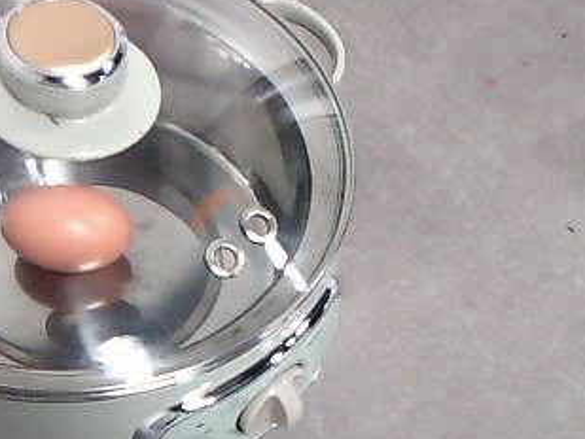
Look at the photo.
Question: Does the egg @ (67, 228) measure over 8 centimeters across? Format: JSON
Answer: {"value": false}

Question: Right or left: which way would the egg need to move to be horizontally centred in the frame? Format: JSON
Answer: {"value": "right"}

